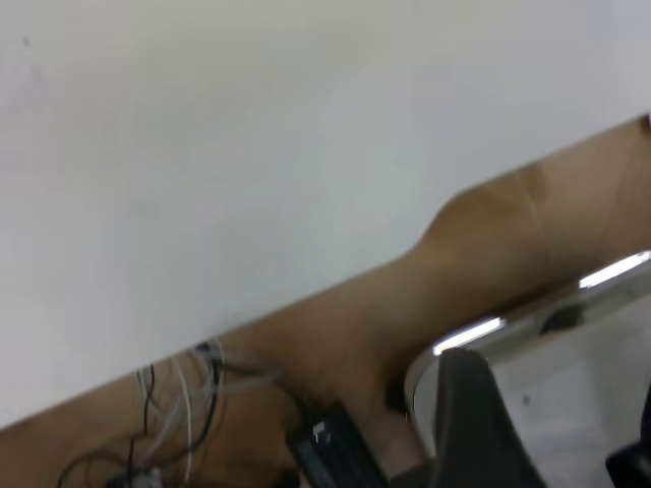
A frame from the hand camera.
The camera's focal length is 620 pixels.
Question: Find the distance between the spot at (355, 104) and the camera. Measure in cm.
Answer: Approximately 42.8 centimetres

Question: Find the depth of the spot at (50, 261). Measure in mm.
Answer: Approximately 419 millimetres

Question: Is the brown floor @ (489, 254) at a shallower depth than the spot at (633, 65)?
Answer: No

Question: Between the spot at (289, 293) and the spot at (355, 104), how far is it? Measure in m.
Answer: Approximately 0.138 metres

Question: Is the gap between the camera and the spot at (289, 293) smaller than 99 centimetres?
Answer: Yes

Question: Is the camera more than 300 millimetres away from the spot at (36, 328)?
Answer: Yes

